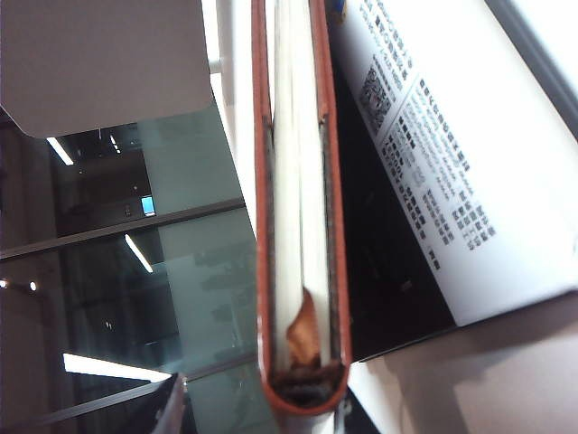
The black book at (397, 272) and the spot at pixel (86, 352) differ in depth, and the closer of them is the black book at (397, 272).
Along the camera's viewing axis, the spot at pixel (26, 416) is 8 ft out.
When the spot at pixel (559, 384) and the spot at pixel (191, 244) are compared by camera distance, the farther is the spot at pixel (191, 244).
The estimated depth of the spot at pixel (64, 242) from the camera is 9 ft.
Comparing how far the spot at pixel (418, 63) and the spot at pixel (385, 224) are from the camera, the nearer is the spot at pixel (418, 63).
